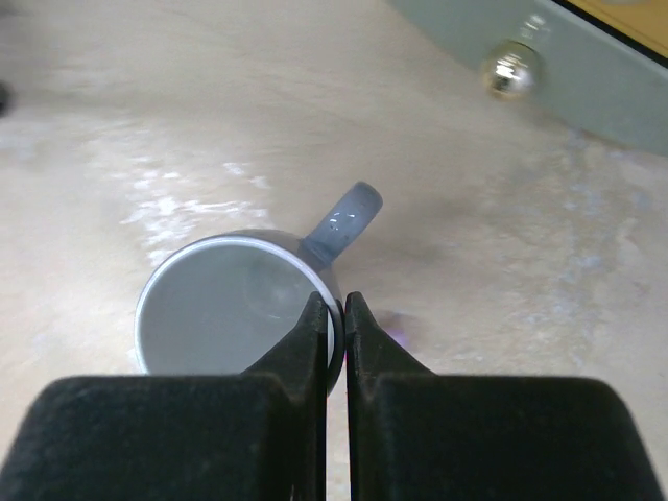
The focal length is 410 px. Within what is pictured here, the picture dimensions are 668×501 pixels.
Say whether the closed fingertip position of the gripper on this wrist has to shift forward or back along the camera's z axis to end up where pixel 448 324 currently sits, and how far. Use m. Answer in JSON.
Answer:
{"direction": "forward", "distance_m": 0.086}

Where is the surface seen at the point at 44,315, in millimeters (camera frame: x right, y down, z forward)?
(-192, 39, 262)

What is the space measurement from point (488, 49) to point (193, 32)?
0.163m

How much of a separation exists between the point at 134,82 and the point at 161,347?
0.581ft

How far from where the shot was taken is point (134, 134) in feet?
0.792

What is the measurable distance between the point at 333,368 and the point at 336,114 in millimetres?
164

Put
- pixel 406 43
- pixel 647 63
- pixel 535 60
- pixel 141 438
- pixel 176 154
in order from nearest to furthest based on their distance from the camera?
pixel 141 438
pixel 647 63
pixel 535 60
pixel 406 43
pixel 176 154

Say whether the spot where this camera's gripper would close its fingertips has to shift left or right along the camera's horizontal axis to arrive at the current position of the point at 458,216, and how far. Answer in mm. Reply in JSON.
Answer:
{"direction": "right", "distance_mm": 66}

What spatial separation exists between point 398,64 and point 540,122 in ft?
0.270

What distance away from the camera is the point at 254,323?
0.173m

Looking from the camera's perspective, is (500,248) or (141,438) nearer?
(141,438)

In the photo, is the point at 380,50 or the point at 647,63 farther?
the point at 380,50

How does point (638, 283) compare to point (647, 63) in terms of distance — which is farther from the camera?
point (638, 283)

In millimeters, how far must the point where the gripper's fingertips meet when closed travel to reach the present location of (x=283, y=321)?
41

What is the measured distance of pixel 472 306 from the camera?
0.763 feet

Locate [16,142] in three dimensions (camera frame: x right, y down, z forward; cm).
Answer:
(-20.1, -7.0, 25.0)

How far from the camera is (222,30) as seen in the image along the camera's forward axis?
0.229m

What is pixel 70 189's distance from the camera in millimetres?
250

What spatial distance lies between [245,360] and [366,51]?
0.172 m

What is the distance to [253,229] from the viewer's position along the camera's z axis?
0.240 m

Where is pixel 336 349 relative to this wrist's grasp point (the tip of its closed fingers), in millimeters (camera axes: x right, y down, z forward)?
(0, 10, -36)

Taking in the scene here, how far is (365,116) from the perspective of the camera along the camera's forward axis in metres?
0.226

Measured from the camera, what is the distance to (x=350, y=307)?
4.93 inches

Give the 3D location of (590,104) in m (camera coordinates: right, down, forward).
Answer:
(0.100, -0.060, 0.162)

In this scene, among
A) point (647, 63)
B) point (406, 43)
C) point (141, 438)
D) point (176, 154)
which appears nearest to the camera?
point (141, 438)

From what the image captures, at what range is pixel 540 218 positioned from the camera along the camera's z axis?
8.77 inches

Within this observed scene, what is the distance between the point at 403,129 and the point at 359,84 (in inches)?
1.37
